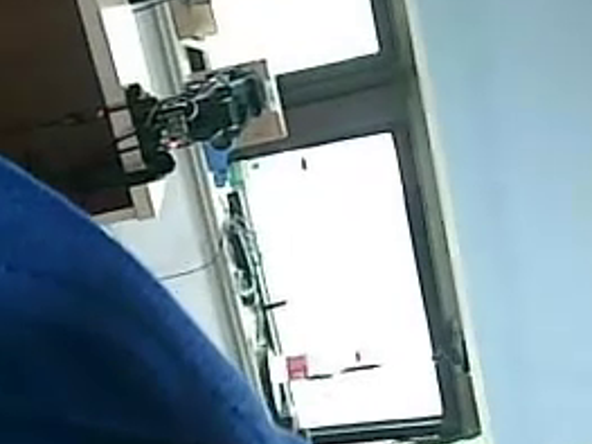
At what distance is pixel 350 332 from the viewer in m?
2.351

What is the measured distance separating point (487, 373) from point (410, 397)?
0.821ft

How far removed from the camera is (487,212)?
82.44 inches

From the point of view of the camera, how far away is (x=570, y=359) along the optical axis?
2.176 meters

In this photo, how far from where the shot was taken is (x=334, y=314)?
7.685 ft

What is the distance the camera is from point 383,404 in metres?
2.385

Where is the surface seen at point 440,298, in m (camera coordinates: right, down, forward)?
(0.318, 0.169, 2.253)

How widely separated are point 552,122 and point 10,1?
1355 millimetres

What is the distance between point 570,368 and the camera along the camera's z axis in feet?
7.154

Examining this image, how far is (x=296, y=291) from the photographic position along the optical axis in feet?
7.655

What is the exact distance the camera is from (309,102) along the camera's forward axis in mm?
2163

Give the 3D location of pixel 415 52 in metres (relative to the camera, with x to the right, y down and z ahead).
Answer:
(0.229, -0.323, 2.016)

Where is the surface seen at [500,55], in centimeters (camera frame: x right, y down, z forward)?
(39.2, -31.7, 201.2)

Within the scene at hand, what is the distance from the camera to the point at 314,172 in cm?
225.6
